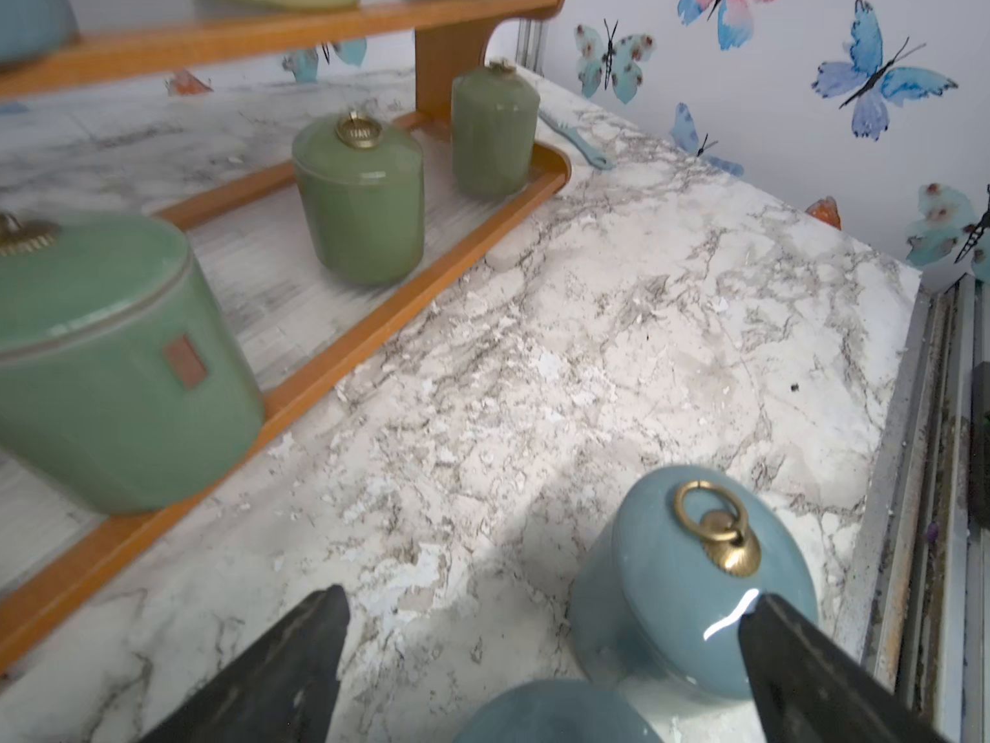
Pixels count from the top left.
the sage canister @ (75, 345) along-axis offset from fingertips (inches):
2
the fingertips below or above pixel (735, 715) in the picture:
above
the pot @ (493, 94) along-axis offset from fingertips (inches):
13
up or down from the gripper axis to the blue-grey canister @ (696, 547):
down
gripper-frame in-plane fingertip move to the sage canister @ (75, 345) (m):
0.14 left, then 0.03 up
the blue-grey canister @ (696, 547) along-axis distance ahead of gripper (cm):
4
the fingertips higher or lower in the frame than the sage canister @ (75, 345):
lower
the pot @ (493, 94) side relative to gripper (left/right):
left
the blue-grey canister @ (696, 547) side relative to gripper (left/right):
right
